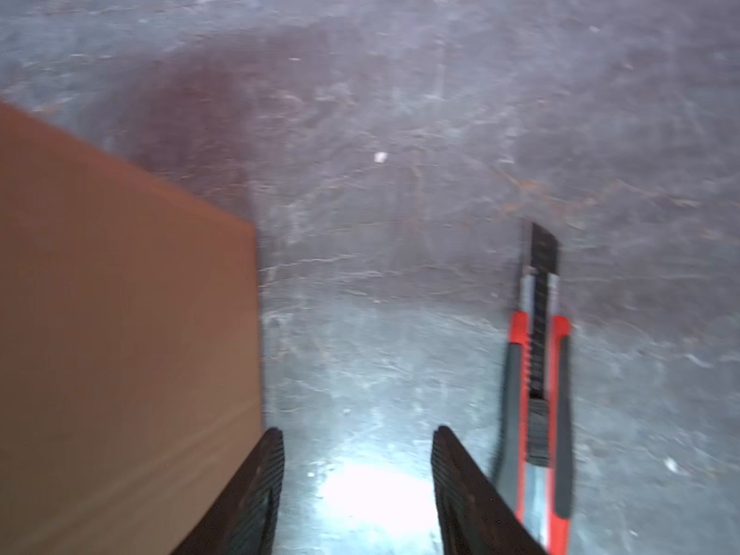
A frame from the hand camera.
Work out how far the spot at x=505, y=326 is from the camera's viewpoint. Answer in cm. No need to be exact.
20 centimeters
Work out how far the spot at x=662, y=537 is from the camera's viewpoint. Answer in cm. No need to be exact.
18 centimeters
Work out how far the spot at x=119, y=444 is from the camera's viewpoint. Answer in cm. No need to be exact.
10 centimeters
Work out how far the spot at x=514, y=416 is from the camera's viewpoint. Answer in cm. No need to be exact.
18 centimeters
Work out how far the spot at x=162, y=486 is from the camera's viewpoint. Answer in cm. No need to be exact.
12 centimeters
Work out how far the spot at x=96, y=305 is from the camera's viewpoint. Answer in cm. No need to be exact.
10 centimeters
